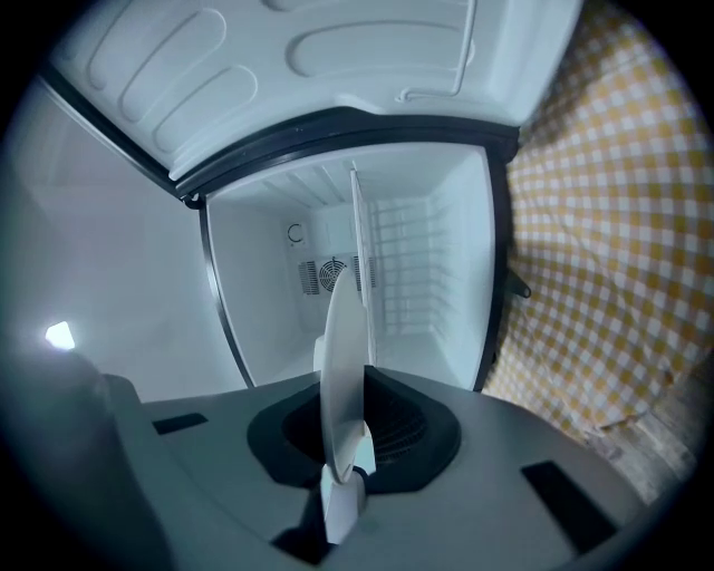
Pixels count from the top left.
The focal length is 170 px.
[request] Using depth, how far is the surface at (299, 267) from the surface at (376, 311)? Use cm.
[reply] 23
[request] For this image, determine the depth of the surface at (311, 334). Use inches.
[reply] 19
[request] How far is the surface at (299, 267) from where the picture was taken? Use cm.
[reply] 43
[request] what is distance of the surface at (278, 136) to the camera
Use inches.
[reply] 5
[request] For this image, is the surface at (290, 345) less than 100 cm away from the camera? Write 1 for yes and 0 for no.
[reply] 1
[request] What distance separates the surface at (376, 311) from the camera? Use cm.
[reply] 44
